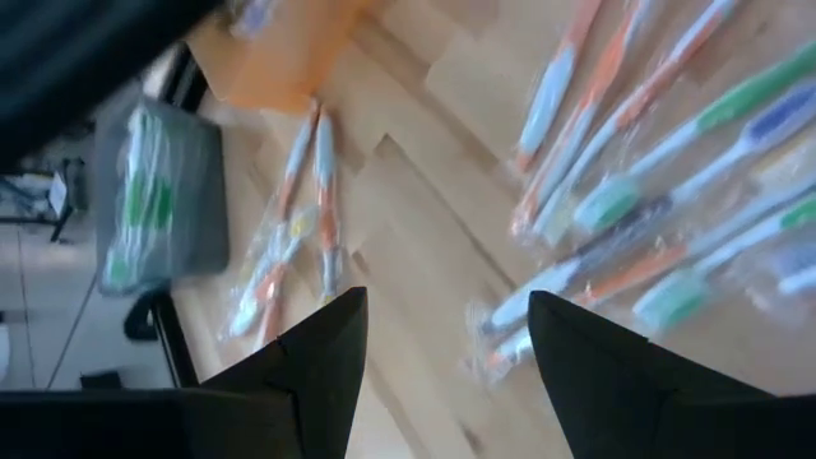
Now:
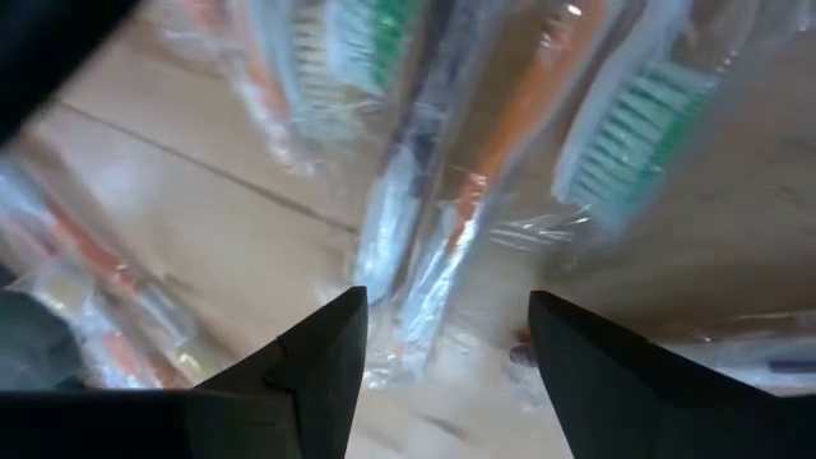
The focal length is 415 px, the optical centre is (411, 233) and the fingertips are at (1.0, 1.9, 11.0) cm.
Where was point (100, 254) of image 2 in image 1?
[328, 218]
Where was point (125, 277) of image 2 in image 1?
[330, 238]
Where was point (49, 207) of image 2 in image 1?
[329, 180]
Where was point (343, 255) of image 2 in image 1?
[498, 296]
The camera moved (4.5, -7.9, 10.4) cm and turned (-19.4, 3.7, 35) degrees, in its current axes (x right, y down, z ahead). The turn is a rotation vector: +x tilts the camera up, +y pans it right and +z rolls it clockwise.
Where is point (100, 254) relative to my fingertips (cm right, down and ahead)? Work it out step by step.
Same point in image 1: (328, 218)
Lens distortion: small
Without the rotation = (328, 218) rotated by (19.4, -3.7, -35) degrees = (260, 142)
Parallax in x = 260 - 100 = 160 px
Pixels from centre = 260 - 411 = -151 px
Depth = (focal length × move right - pixels from centre × move ahead) / parallax = (415 × 4.5 - (-151) × 10.4) / 160 = (1867.5 - (-1570.4)) / 160 = 3437.9 / 160 = 21.5 cm
Right of the camera ≈ -16.4 cm
Down from the camera ≈ 1.1 cm
From the fingertips = (right, down, depth) - fingertips = (-16.4, 1.1, 21.5) - (1.0, 1.9, 11.0) = (-17.4, -0.8, 10.5) cm
Would closing now pinch that exact spot? no
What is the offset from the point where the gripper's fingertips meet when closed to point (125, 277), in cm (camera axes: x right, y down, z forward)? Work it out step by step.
Same point in image 1: (330, 238)
Lens distortion: small
Without the rotation = (330, 238) rotated by (19.4, -3.7, -35) degrees = (275, 158)
Parallax in x = 275 - 125 = 150 px
Pixels from centre = 275 - 411 = -136 px
Depth = (focal length × move right - pixels from centre × move ahead) / parallax = (415 × 4.5 - (-136) × 10.4) / 150 = (1867.5 - (-1414.4)) / 150 = 3281.9 / 150 = 21.9 cm
Right of the camera ≈ -15.3 cm
Down from the camera ≈ 2.4 cm
From the fingertips = (right, down, depth) - fingertips = (-15.3, 2.4, 21.9) - (1.0, 1.9, 11.0) = (-16.3, 0.5, 10.9) cm
Would closing now pinch that exact spot? no
